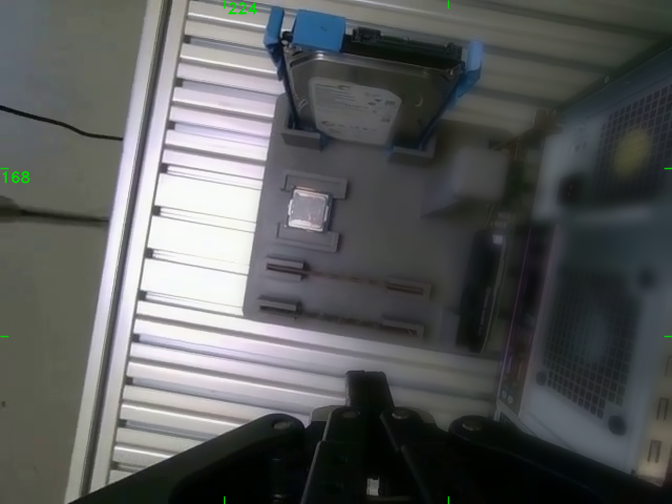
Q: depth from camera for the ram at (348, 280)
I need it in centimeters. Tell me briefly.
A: That's 37cm.
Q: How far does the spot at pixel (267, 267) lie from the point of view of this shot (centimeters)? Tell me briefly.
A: The spot at pixel (267, 267) sits about 35cm away.
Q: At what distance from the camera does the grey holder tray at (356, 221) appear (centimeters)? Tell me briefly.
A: The depth is 37cm.
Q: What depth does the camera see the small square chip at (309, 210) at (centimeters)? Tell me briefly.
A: I'd say 36cm.
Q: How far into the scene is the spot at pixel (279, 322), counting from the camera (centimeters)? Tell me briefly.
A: Depth: 37cm.
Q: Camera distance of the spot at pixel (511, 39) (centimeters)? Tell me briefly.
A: It's about 38cm away.
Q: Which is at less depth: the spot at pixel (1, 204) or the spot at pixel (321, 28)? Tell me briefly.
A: Looks like the spot at pixel (321, 28).
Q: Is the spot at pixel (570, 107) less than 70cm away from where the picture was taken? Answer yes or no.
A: yes
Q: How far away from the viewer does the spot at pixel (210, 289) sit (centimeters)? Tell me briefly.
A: Roughly 38cm from the viewpoint.
